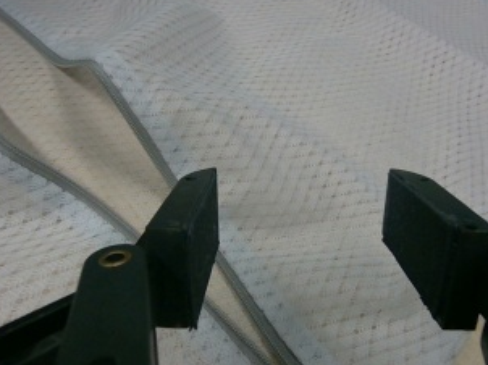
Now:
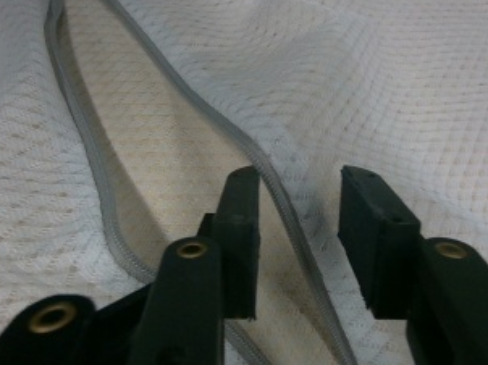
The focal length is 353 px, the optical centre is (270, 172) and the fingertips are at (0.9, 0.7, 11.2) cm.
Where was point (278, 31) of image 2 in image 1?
[134, 17]
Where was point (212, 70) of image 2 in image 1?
[81, 45]
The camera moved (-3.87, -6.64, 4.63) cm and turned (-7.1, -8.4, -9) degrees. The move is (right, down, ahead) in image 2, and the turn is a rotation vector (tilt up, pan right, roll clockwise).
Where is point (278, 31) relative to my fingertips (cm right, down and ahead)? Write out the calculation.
Same point in image 1: (134, 17)
Lens distortion: small
With the camera's turn undone = (134, 17) rotated by (7.1, 8.4, 9) degrees = (213, -47)
Parallax in y = -47 - 31 = -78 px
Pixels from centre = -47 - 172 = -219 px
Depth = (focal length * move down - pixels from centre * move ahead) / parallax = (353 * (-6.64) - (-219) * 4.63) / (-78) = (-2343.92 - (-1013.97)) / (-78) = -1329.95 / (-78) = 17.1 cm
Right of the camera = (x - centre x) * depth / focal length = (278 - 270) * 17.1 / 353 = 0.4 cm
Down from the camera = (y - centre y) * depth / focal length = (31 - 172) * 17.1 / 353 = -6.8 cm
From the fingertips = (right, down, depth) - fingertips = (0.4, -6.8, 17.1) - (0.9, 0.7, 11.2) = (-0.5, -7.5, 5.9) cm
Between the fingers? no
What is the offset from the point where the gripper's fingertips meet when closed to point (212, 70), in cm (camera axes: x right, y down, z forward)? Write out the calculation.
Same point in image 1: (81, 45)
Lens distortion: small
With the camera's turn undone = (81, 45) rotated by (7.1, 8.4, 9) degrees = (159, -22)
Parallax in y = -22 - 70 = -92 px
Pixels from centre = -22 - 172 = -194 px
Depth = (focal length * move down - pixels from centre * move ahead) / parallax = (353 * (-6.64) - (-194) * 4.63) / (-92) = (-2343.92 - (-898.22)) / (-92) = -1445.7 / (-92) = 15.7 cm
Right of the camera = (x - centre x) * depth / focal length = (212 - 270) * 15.7 / 353 = -2.6 cm
Down from the camera = (y - centre y) * depth / focal length = (70 - 172) * 15.7 / 353 = -4.5 cm
From the fingertips = (right, down, depth) - fingertips = (-2.6, -4.5, 15.7) - (0.9, 0.7, 11.2) = (-3.5, -5.2, 4.5) cm
Between the fingers? no
